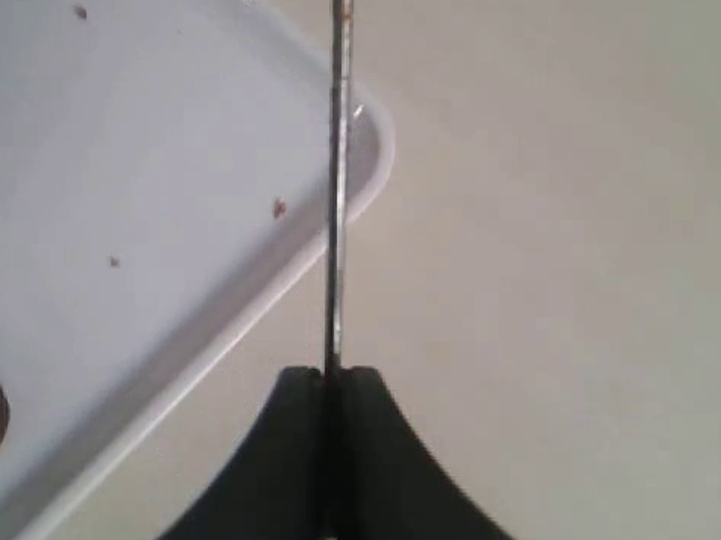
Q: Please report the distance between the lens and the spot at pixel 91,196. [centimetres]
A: 26.1 cm.
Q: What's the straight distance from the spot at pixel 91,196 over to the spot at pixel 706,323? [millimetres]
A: 223 mm.
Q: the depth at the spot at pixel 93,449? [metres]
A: 0.249 m.
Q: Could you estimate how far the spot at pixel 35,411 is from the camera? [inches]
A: 9.8 in.
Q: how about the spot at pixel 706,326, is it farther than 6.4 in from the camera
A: Yes.
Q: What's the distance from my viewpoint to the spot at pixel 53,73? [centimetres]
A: 26.7 cm.
